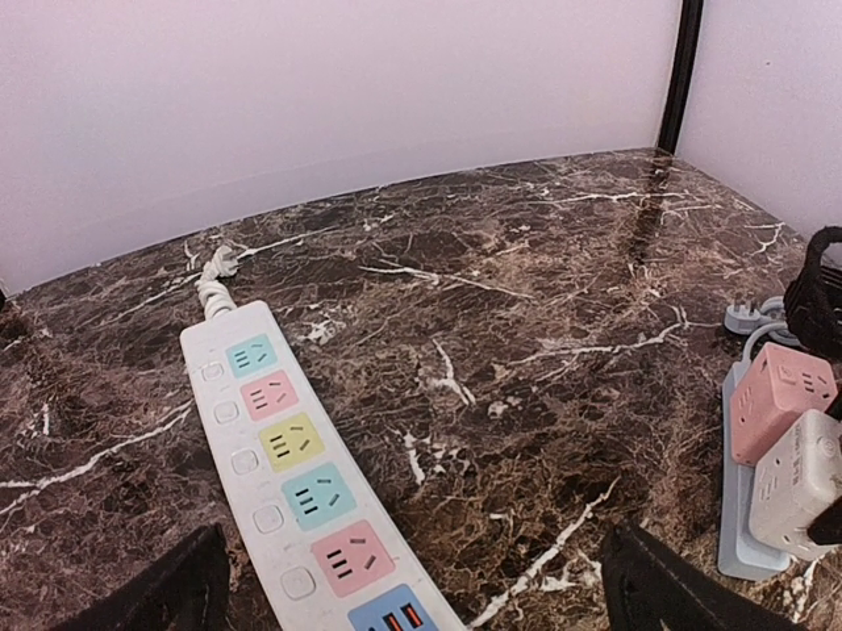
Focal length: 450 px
<question>If a robot used the white power strip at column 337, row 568's position as its estimate of where the pink cube at column 787, row 381 is, which way would that estimate be off in the image, right or left?</question>
<answer>left</answer>
<question>For a vector drawn from the white power strip to the pink cube at column 787, row 381 in image coordinates, does its horizontal component point left or right?</question>
<answer>right</answer>
